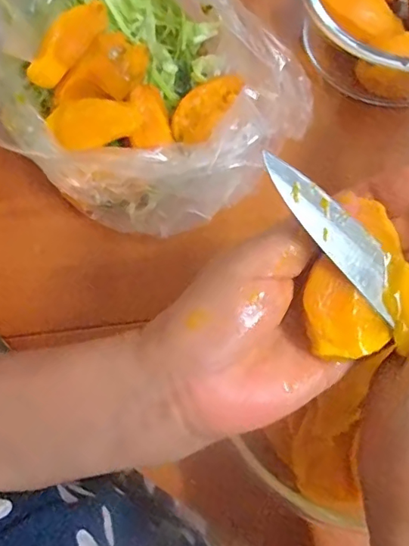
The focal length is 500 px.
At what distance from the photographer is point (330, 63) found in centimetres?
41.6

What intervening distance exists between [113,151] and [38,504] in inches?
8.48

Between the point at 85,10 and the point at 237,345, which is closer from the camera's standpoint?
the point at 237,345

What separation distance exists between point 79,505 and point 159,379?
4.46 inches

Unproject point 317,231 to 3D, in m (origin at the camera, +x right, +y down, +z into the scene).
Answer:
(0.047, -0.018, 0.210)

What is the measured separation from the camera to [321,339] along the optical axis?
217 millimetres

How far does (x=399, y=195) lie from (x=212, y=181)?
14.8 cm

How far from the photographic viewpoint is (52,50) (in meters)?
0.338

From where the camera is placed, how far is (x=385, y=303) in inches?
8.55

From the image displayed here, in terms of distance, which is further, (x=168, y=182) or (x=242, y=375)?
(x=168, y=182)

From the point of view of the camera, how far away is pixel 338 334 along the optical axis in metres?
0.216

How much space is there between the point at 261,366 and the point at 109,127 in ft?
0.727

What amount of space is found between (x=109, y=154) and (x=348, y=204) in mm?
176

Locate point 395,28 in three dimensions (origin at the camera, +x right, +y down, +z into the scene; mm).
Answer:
(149, -191, 390)

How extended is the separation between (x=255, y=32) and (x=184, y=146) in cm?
9.6

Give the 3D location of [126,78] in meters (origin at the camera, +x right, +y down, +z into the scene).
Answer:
(-0.057, -0.143, 0.357)

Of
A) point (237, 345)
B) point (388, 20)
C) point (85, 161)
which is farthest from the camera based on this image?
point (388, 20)

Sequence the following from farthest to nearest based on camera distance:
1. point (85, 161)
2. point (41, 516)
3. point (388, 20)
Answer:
1. point (388, 20)
2. point (85, 161)
3. point (41, 516)

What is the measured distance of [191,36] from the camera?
0.412m

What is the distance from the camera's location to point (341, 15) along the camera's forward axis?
1.272ft

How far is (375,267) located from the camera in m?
0.216

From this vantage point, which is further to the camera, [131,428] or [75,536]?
[75,536]

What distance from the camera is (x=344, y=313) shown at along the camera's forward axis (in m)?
0.215
